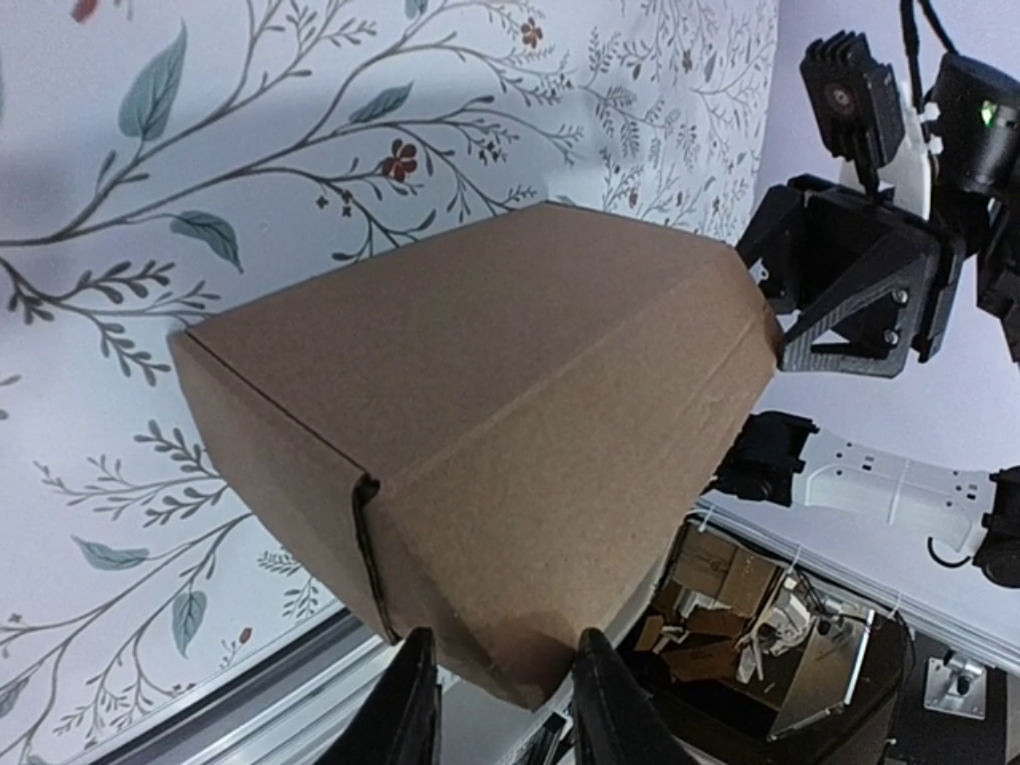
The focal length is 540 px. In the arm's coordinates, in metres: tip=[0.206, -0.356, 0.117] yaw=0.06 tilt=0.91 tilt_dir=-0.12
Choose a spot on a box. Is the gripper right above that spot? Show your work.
Box: pixel (475, 421)
Spot straight below the gripper: (506, 654)
Offset right in the picture: about 0.019 m (measured in the arm's xy plane; from this camera angle, the point appears left of the landing spot)
Offset up in the picture: about 0.033 m
Picture right, in the arm's axes = (cos(yaw), sin(yaw)) = (cos(0.06), sin(0.06)) = (0.998, 0.060)
Picture up, in the arm's axes = (-sin(yaw), cos(yaw)) = (-0.060, 0.998)
Move = offset right * picture right + offset up * picture up = 0.019 * (0.998, 0.060) + 0.033 * (-0.060, 0.998) = (0.017, 0.034) m
Goal = tip + move = (0.206, -0.356) + (0.017, 0.034) = (0.223, -0.322) m
Distance to move = sqrt(0.017^2 + 0.034^2) = 0.038 m
Lined up (within 0.02 m)? 0.038 >= 0.02, so no
